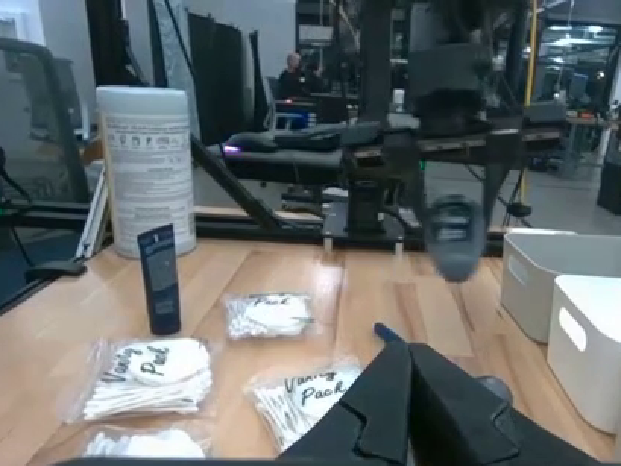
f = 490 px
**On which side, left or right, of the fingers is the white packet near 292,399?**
Left

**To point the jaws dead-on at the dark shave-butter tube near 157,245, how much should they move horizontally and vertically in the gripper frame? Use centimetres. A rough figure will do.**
Left: 20 cm / down: 7 cm

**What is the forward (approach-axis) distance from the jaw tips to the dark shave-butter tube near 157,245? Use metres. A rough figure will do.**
0.33 m

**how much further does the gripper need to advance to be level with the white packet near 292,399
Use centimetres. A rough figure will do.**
21 cm

